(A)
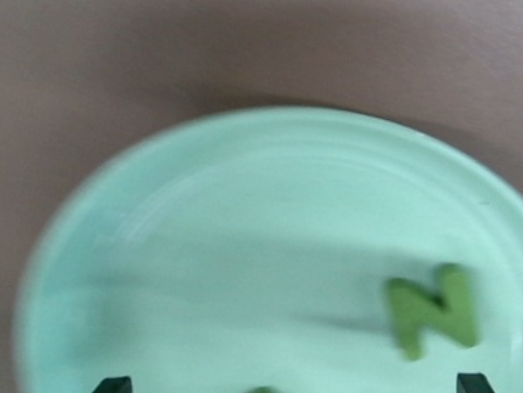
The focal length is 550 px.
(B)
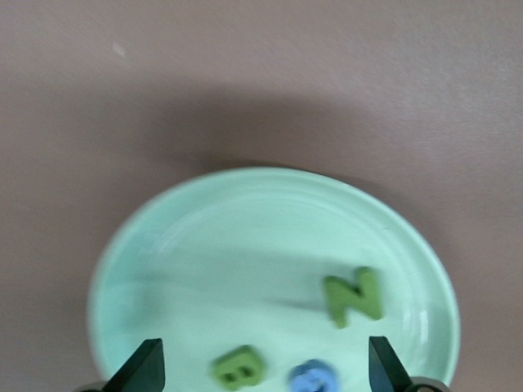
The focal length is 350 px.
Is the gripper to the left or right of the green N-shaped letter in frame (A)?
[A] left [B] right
A
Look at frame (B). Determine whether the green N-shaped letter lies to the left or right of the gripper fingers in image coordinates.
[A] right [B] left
A
